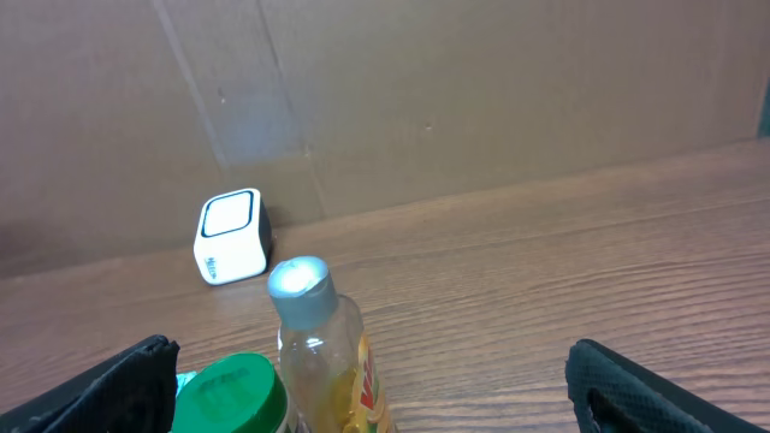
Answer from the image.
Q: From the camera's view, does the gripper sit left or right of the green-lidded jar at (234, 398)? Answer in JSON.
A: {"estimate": "right"}
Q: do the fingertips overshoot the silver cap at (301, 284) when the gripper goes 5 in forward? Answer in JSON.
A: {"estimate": true}
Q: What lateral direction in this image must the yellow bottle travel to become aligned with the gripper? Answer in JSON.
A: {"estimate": "right"}
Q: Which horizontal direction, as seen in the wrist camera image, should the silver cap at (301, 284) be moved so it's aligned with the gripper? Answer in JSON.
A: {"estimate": "right"}
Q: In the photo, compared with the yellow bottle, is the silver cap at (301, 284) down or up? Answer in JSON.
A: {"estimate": "up"}
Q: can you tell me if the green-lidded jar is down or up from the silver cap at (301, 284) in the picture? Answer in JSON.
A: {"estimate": "down"}
